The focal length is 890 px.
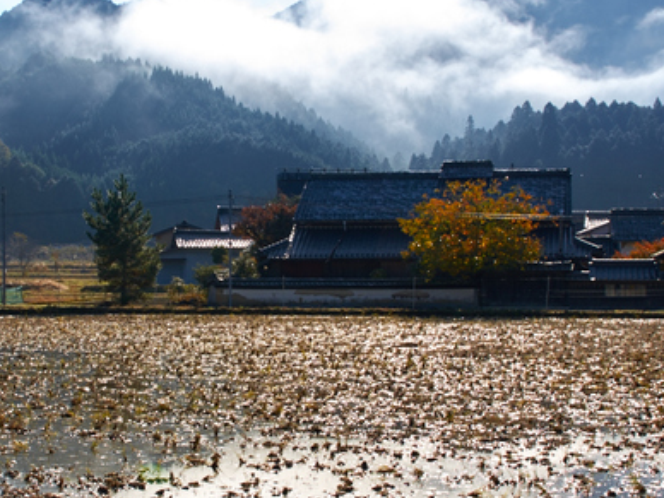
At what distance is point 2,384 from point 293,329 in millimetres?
14993

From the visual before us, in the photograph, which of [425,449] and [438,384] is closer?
[425,449]

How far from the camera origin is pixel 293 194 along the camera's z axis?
6974cm

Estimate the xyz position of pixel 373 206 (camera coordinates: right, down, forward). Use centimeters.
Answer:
(253, -262, 5547)

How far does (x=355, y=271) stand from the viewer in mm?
50600

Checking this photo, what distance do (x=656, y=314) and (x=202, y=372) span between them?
26.2 m

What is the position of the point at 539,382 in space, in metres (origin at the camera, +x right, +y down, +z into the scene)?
(4.02, 2.61, 17.83)

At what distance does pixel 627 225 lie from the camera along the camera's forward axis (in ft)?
233

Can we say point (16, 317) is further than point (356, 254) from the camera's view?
No

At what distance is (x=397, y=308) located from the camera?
4054 cm

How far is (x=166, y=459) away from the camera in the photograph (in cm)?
1061

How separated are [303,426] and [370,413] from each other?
5.16ft

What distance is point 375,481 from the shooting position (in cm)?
988

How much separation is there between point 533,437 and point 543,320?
80.2 feet

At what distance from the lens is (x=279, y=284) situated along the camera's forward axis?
44616 mm

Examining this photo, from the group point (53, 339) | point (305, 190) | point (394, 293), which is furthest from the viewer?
point (305, 190)

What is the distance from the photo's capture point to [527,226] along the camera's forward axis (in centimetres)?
4513

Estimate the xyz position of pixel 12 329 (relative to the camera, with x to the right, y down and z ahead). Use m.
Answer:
(-11.21, 2.83, 30.20)

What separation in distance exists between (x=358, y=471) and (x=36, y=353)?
47.4ft

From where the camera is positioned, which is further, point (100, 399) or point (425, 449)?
point (100, 399)

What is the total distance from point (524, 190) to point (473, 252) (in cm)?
1386

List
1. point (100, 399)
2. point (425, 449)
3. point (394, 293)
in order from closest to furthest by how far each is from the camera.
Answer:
point (425, 449)
point (100, 399)
point (394, 293)

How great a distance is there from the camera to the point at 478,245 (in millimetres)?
44006
